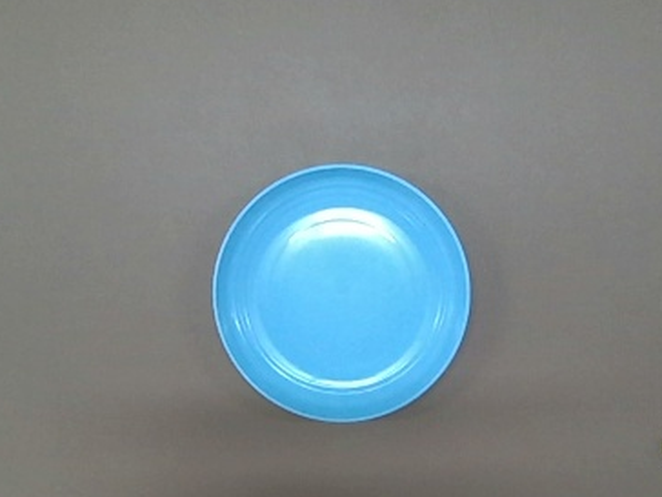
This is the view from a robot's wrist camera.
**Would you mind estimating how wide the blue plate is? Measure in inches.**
around 7.9 inches

